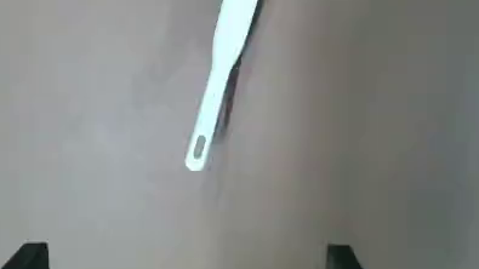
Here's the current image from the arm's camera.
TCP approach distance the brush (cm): 42
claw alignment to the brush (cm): 2 right; 6 up
